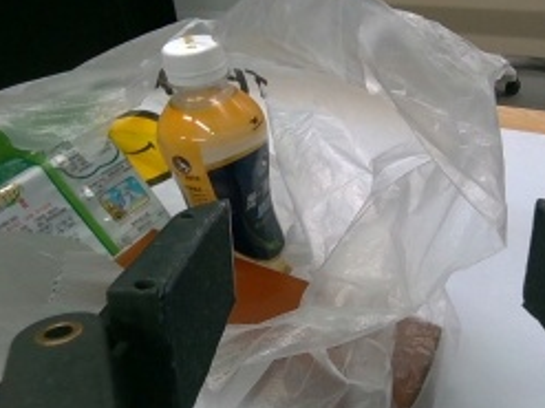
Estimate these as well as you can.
Which lies at the greater depth: point x=71, y=199 or point x=513, y=95? Reply in plain English.

Point x=513, y=95 is the more distant one.

What's the camera's distance to point x=506, y=287? Reply in plain English.

It's roughly 29.9 centimeters from the lens.

So how far away from us is point x=18, y=230 in this picture? Reply in plain English.

Depth: 28.5 centimeters.

Which is further into the scene, point x=153, y=331 or point x=29, y=9? Reply in plain English.

Point x=29, y=9 is further away.

Distance between point x=18, y=230 and point x=513, y=95 please
Reply in plain English.

~190.9 centimeters

Please verify whether the lens is less than 60 centimeters from point x=188, y=82. (Y/N)

Y.

how far between point x=71, y=199 and point x=188, y=82
Reply in plain English.

Best guess: 11.5 centimeters.

